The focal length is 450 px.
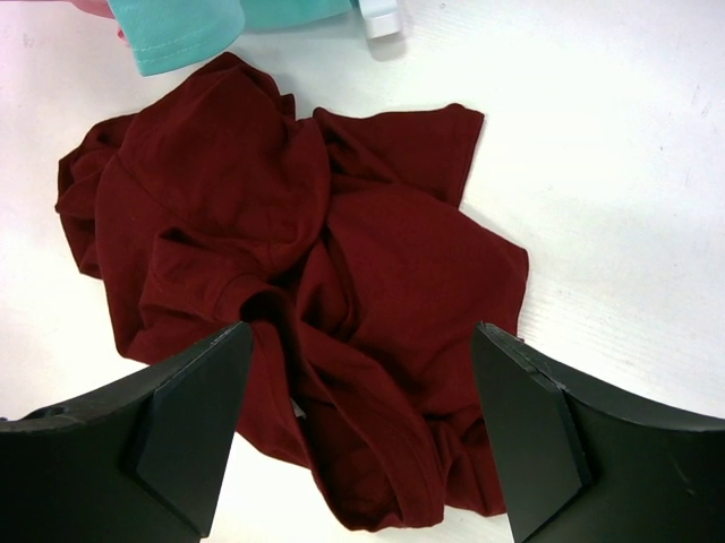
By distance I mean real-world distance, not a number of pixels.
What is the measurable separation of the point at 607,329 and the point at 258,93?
299 millimetres

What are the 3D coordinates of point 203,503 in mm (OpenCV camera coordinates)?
(-37, 56, 106)

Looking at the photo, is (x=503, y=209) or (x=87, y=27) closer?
(x=503, y=209)

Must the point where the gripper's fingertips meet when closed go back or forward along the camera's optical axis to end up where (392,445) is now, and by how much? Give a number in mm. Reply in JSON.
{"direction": "forward", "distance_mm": 106}

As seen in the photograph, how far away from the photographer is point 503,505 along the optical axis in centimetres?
28.0

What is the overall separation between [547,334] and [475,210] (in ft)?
0.340

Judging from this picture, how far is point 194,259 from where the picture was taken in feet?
0.897

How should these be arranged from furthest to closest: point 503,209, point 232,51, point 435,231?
point 232,51
point 503,209
point 435,231

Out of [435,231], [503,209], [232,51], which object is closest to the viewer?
[435,231]

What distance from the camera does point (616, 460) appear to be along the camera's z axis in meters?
0.062

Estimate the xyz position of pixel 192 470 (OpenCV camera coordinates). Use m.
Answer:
(-0.038, 0.045, 0.100)

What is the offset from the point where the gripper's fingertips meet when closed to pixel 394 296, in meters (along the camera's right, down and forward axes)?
(0.023, -0.004, 0.134)

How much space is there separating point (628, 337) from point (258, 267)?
10.21 inches

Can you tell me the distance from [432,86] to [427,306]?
0.182m

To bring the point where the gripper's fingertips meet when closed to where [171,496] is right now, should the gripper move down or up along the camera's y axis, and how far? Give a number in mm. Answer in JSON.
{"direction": "down", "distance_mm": 25}

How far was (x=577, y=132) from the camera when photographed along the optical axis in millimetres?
332

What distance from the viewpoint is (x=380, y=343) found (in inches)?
11.29

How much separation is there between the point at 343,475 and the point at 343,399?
6.0 cm

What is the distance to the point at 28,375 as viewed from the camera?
0.364 m

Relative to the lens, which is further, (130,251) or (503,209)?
(503,209)

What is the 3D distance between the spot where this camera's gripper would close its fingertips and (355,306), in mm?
150

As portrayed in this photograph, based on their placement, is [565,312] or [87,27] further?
[87,27]

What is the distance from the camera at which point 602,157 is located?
0.328 meters

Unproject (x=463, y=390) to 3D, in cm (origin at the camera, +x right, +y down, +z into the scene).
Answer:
(6.4, 7.4, 27.3)

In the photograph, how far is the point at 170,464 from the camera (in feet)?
0.292

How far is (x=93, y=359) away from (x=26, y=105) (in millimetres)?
240

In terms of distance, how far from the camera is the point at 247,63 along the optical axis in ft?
1.176
